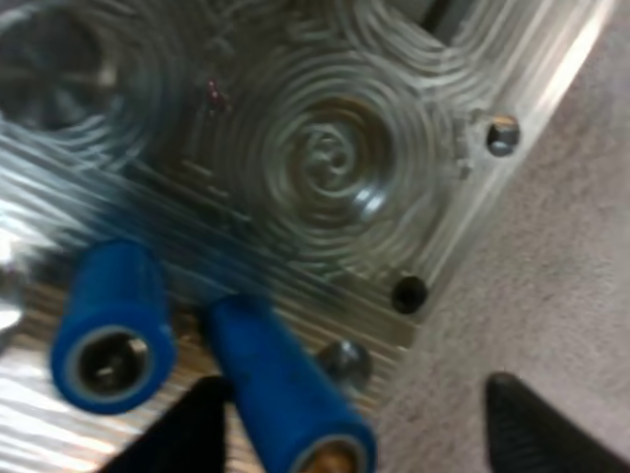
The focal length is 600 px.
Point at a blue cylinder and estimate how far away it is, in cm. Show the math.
Location: (281, 385)
Opposite edges: (245, 428), (318, 367)
Apparent size = √((318 − 245)² + (428 − 367)²) = 95 px
Real size ≈ 1.7 cm
Depth = focal length × real size ÷ apparent size = 600 × 1.7 ÷ 95 = 10.7 cm
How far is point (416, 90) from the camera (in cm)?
14.5
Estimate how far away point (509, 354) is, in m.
0.24
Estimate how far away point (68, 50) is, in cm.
11.9
